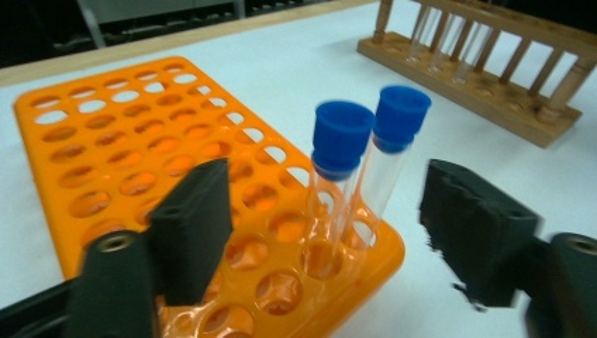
the blue cap at [341, 134] z distance from camera (centimeters): 8
the surface at [38, 249]/the surface at [490, 166] closer to camera: surface at [38, 249]
the orange rack at [106, 134] compared to the surface at [324, 103], nearer: surface at [324, 103]
less depth (the surface at [217, 211] vs the surface at [532, 207]): surface at [217, 211]
